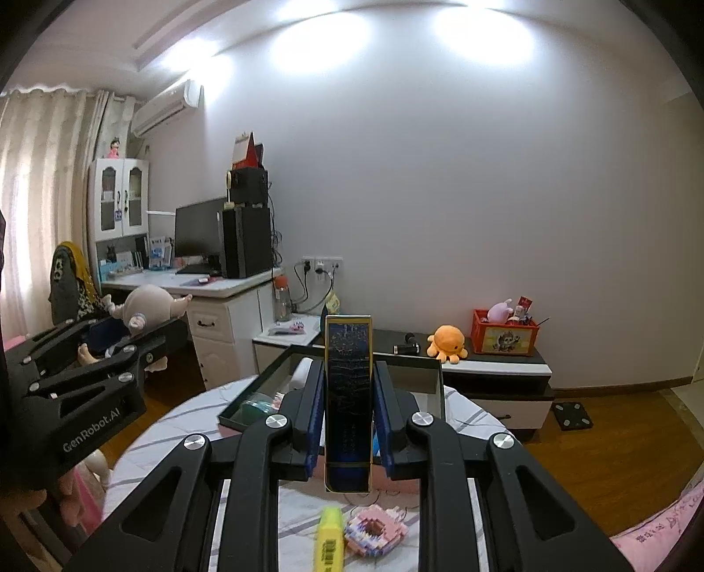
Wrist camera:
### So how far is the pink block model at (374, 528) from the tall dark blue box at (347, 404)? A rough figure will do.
19 centimeters.

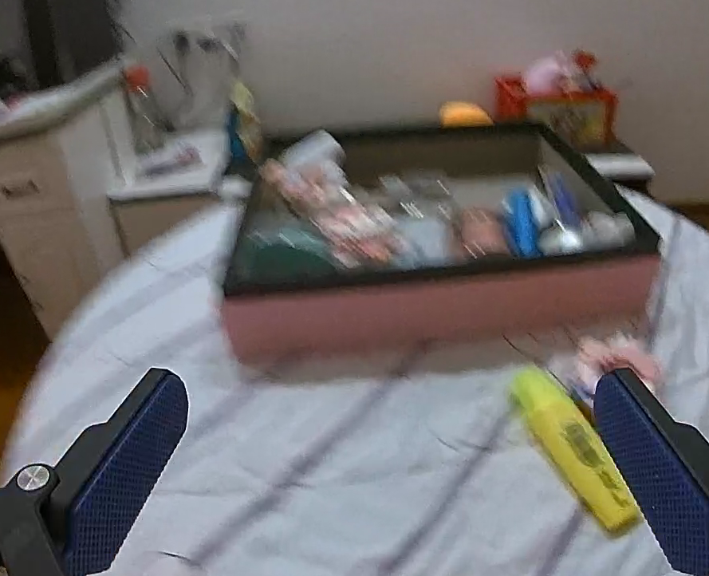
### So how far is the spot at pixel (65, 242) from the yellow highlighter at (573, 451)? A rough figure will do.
119 centimeters.

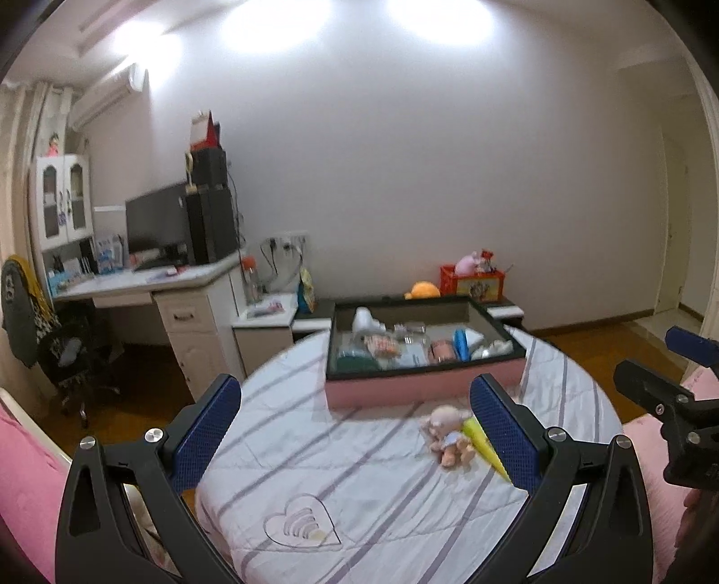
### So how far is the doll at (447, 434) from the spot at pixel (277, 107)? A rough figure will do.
161 centimeters.

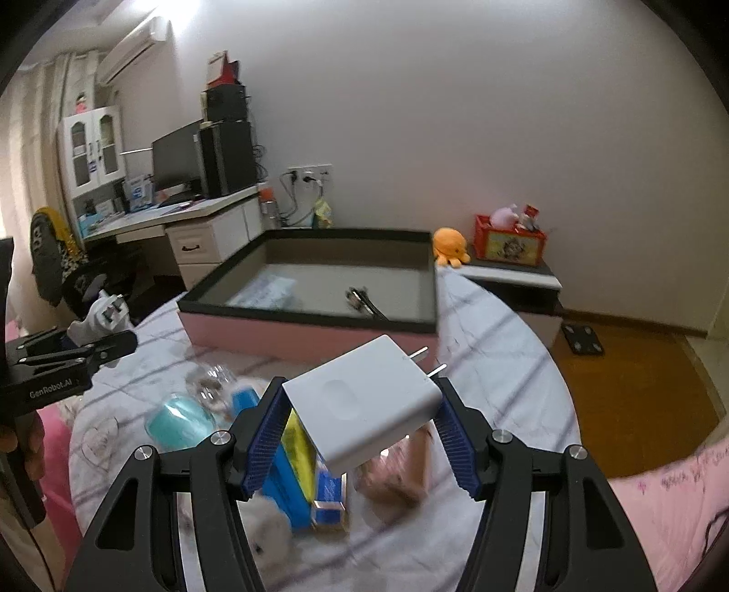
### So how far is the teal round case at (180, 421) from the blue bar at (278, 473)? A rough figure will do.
9 centimeters.

